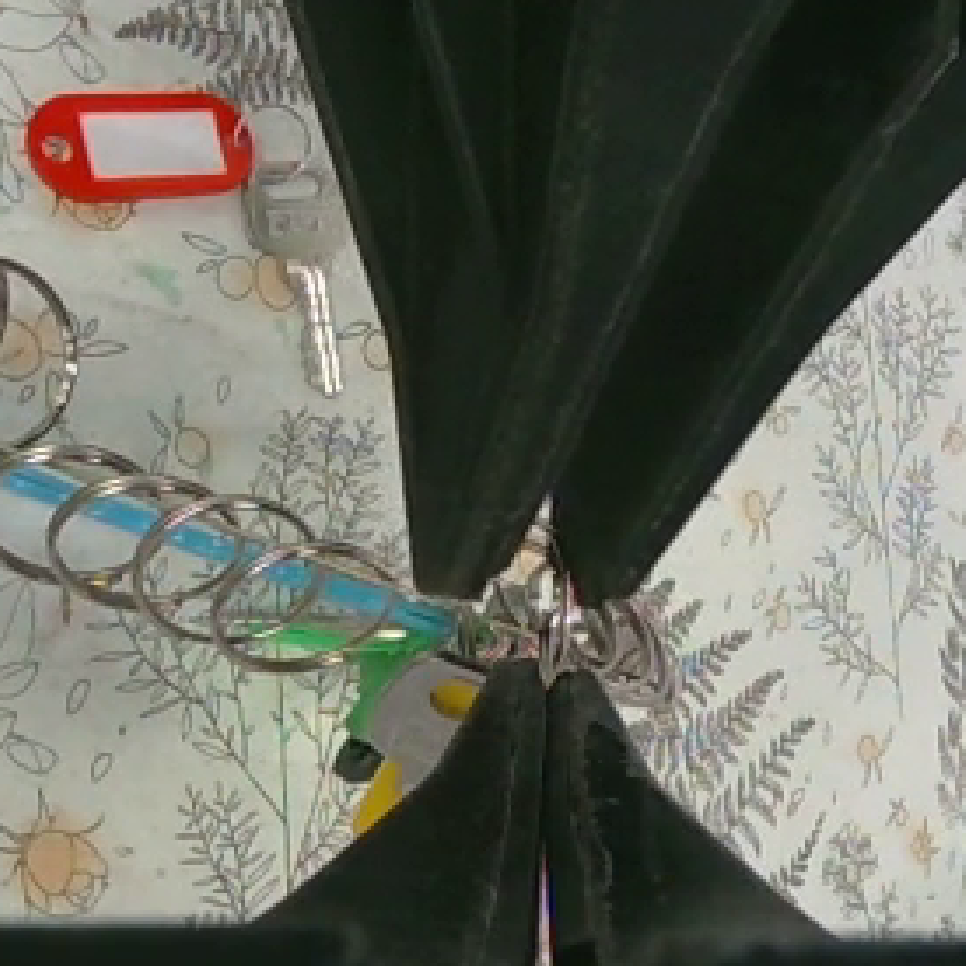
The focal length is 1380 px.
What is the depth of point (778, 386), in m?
0.141
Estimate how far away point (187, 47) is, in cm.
29.2
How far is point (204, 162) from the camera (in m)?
0.291
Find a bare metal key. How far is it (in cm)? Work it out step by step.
Pixel: (299, 222)
Endpoints: (292, 177), (313, 386)
Size in pixels = sqrt((313 - 292)^2 + (386 - 177)^2) = 210 px
True size ≈ 4.7 cm
Distance from the camera = focal length * true size / size in pixels = 1380 * 4.7 / 210 = 30.9 cm
